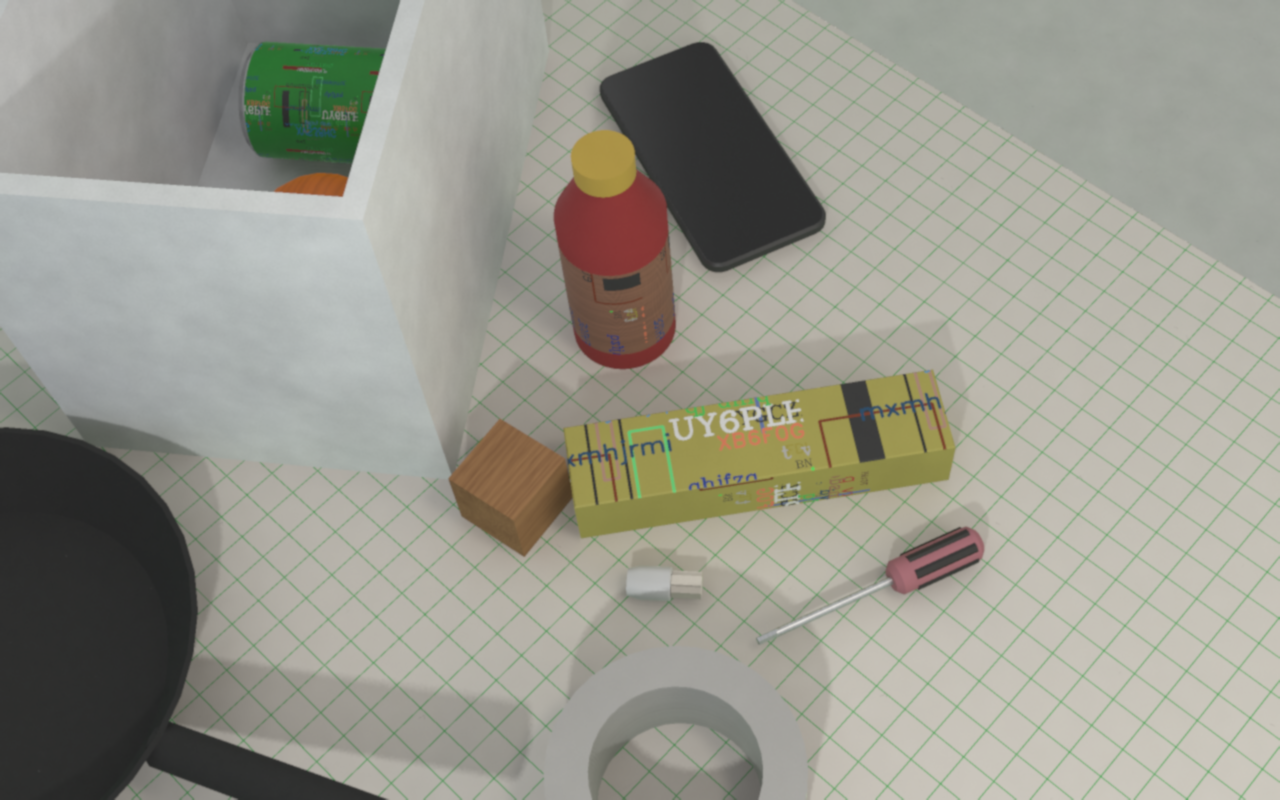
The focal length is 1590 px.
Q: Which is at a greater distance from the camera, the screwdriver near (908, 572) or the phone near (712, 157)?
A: the phone
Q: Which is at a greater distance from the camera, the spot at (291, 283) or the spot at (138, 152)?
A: the spot at (138, 152)
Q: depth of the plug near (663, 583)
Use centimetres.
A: 76.9 cm
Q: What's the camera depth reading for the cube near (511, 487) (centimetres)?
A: 77.1 cm
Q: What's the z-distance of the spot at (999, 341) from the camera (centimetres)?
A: 84.4 cm
